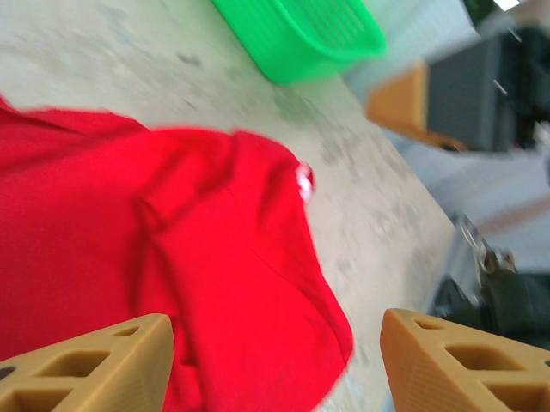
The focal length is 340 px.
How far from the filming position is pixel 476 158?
2.022 feet

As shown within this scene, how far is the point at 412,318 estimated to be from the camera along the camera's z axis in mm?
83

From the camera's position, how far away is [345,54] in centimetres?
43.5

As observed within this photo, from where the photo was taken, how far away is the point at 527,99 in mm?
170

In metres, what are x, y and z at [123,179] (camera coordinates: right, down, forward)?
(-0.091, -0.015, 0.204)

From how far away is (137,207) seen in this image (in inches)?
7.99

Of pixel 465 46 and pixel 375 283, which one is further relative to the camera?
pixel 375 283

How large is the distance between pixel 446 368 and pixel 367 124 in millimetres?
584

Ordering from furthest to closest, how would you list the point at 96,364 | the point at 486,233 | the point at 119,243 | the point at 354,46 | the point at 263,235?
the point at 486,233, the point at 354,46, the point at 263,235, the point at 119,243, the point at 96,364

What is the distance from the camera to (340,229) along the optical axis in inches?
16.66

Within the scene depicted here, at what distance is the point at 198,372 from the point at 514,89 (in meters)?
0.238

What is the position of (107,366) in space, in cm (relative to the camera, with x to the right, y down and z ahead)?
(-3.2, 3.2, 6.5)

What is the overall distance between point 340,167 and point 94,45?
0.335 metres

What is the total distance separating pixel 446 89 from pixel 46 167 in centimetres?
21.8

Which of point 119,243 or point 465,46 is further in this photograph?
point 119,243

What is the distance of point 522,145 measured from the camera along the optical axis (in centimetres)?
18.6

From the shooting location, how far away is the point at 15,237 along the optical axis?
16.5 centimetres
